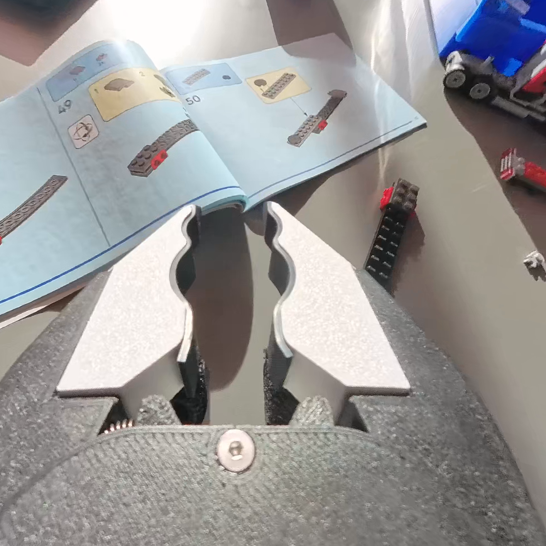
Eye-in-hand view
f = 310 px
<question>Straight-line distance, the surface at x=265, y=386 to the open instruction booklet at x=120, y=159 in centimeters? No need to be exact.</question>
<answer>About 14 cm apart.</answer>
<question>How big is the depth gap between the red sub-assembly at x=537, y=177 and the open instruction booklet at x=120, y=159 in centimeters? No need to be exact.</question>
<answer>Roughly 11 cm farther from the camera.</answer>
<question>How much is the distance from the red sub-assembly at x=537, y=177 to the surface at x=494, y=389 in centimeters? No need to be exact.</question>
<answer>Close to 18 cm.</answer>
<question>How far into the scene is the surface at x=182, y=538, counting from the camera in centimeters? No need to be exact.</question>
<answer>I'd say 4 cm.</answer>
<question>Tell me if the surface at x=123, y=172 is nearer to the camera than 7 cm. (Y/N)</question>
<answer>N</answer>
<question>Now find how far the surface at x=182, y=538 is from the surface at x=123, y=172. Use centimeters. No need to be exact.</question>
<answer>15 cm</answer>
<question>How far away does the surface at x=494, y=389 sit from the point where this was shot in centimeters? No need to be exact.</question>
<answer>20 cm from the camera.</answer>
